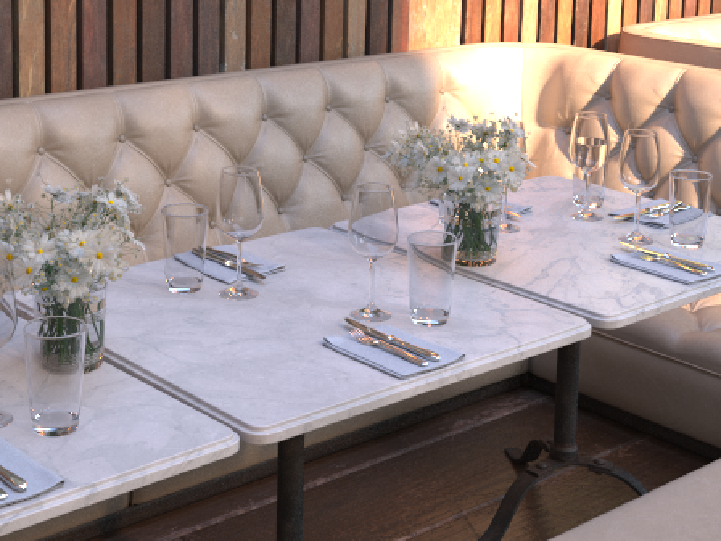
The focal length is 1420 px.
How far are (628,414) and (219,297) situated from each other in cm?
155

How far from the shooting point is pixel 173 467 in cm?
208

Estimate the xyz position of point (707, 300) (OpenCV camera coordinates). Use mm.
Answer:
(946, 75, 3987)

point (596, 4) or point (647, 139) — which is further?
point (596, 4)

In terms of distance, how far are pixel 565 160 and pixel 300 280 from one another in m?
1.89

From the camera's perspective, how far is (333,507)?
343cm

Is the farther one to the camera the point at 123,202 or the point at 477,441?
the point at 477,441

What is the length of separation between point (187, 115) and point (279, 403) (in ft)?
5.57

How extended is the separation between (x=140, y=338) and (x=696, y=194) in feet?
4.17

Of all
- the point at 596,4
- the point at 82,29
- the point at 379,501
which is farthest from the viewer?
the point at 596,4

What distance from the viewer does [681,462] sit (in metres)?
3.73

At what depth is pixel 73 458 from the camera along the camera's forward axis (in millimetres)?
2067

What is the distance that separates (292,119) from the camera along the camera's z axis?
159 inches

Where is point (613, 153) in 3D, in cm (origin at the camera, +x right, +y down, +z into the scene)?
(78, -36, 443)

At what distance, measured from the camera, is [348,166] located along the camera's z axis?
4173 millimetres

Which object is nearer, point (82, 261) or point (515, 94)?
point (82, 261)

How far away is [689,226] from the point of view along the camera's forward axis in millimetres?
3116

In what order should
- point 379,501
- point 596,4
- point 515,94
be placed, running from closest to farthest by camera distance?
point 379,501 < point 515,94 < point 596,4

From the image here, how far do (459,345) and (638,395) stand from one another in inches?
55.5

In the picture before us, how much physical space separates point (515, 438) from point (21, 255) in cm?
193

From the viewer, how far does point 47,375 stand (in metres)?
2.09

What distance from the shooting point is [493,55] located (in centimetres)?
463

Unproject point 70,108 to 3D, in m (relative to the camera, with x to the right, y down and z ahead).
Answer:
(-0.74, -0.41, 3.60)
